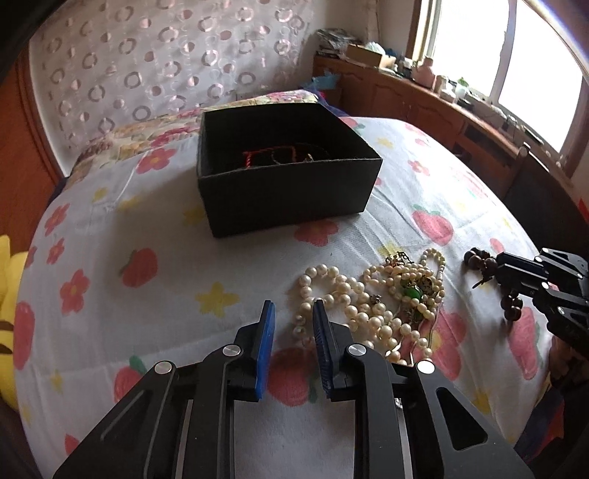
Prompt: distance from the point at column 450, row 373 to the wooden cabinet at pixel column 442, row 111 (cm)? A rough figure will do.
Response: Best guess: 138 centimetres.

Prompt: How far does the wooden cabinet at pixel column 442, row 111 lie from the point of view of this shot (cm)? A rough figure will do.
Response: Maybe 89 centimetres.

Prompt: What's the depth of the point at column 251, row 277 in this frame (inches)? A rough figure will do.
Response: It's 6 inches away.

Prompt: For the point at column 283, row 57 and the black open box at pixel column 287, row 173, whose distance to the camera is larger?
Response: I think the point at column 283, row 57.

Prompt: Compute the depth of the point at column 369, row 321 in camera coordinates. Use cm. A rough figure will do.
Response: Approximately 12 centimetres.

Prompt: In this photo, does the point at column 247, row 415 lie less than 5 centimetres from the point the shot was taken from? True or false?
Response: False

